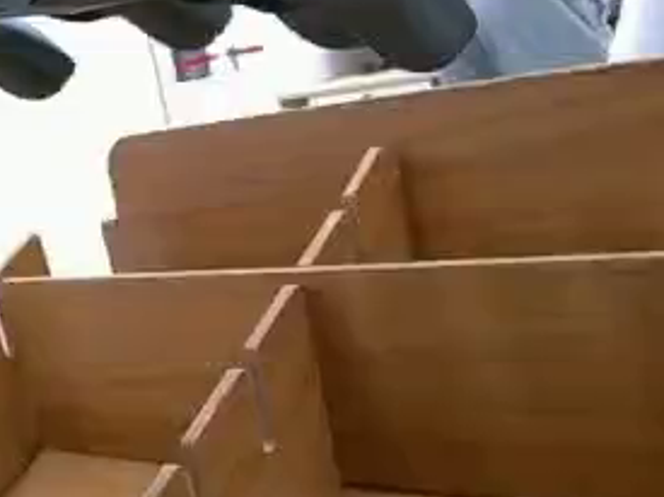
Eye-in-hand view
Quick sanity check: point column 438, row 148 more than 5 in out from the camera?
Answer: Yes.
Quick sanity check: point column 235, row 307 more than 4.8 in out from the camera?
Answer: Yes.
Quick sanity check: point column 230, row 490 more than 10 in out from the camera?
Answer: No.
